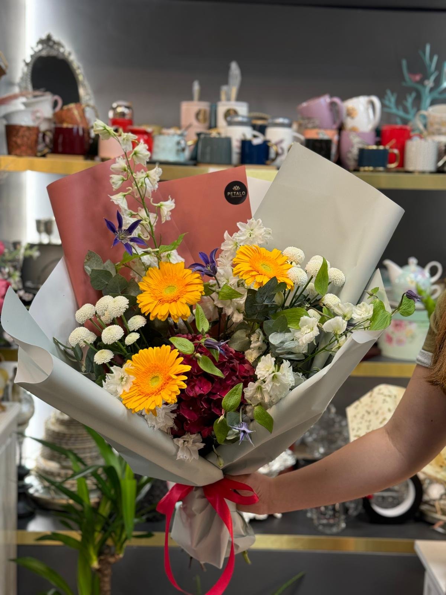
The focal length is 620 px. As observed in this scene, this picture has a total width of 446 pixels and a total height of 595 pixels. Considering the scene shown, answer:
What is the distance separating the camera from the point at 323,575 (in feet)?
5.47

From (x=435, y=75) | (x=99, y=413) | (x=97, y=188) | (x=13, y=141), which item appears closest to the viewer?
(x=99, y=413)

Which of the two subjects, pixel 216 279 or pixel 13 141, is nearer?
pixel 216 279

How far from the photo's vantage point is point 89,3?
1.85m

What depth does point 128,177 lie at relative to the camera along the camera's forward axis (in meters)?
0.72

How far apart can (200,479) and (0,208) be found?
130cm

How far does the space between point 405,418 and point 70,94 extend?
1.40 meters

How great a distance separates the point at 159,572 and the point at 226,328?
117 cm

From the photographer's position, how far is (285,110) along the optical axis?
1.94 metres

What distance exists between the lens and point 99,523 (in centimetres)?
147

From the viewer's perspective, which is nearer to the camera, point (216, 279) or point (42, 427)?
point (216, 279)

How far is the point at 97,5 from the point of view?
1.85 meters

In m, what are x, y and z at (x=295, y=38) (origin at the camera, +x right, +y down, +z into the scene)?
(0.22, -0.79, 1.88)

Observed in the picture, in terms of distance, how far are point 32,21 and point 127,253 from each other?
4.73ft

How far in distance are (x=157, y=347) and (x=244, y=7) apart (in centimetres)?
152

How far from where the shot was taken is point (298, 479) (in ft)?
2.99

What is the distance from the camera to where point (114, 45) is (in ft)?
6.13

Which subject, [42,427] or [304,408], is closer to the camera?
[304,408]

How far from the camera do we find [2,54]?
161 cm

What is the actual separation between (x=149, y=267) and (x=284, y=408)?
0.23 m

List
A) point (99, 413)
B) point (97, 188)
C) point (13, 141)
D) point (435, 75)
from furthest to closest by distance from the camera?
point (435, 75), point (13, 141), point (97, 188), point (99, 413)

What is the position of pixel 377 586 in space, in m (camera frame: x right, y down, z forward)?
(0.41, 0.77, 1.66)

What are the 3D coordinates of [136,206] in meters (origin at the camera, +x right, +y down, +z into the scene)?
(-0.11, -0.12, 0.78)
